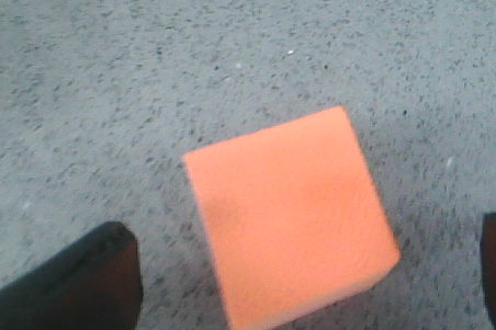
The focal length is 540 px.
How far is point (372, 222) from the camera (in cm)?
17.7
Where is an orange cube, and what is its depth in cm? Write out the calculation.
Location: (301, 237)
Edge pixels: (211, 247), (375, 193)
Size in the image = sqrt((375 - 211)**2 + (247 - 193)**2) = 173 px
Actual size ~ 5.7 cm
Depth = focal length * actual size / size in the image = 540 * 5.7 / 173 = 17.8 cm
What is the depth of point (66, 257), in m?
0.090
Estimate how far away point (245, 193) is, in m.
0.176
